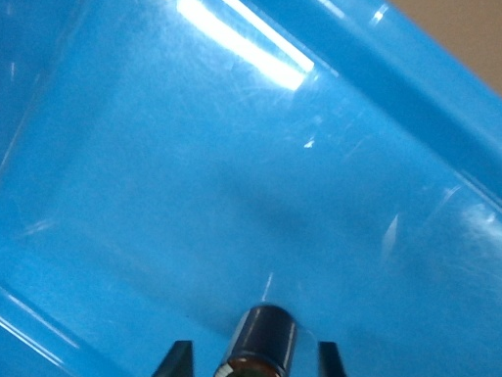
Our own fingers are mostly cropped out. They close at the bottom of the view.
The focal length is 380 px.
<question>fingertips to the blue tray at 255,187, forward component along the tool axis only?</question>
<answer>17 mm in the pointing direction.</answer>
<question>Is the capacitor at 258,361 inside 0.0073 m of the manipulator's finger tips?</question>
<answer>no</answer>
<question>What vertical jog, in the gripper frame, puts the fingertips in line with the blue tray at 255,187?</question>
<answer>The gripper should go 81 mm up.</answer>
